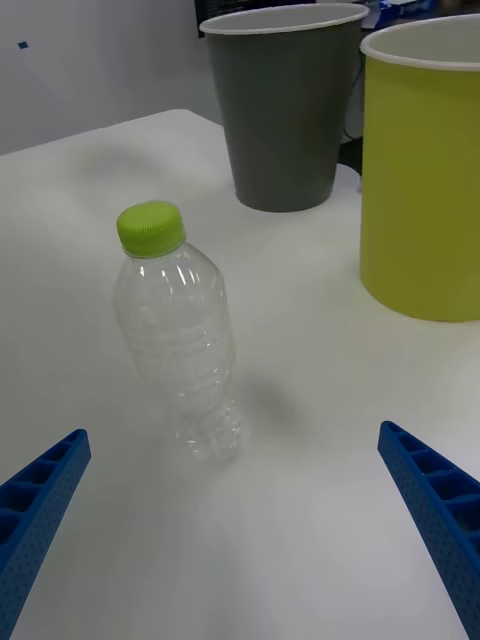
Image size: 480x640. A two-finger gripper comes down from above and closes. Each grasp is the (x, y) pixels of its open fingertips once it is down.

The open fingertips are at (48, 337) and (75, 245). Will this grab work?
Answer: No

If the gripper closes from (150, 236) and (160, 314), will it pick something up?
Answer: Yes

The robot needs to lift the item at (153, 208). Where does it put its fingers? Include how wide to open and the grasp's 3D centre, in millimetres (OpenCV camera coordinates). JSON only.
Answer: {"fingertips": [[103, 310], [209, 233]], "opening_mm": 79, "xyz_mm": [-39, -29, 206]}

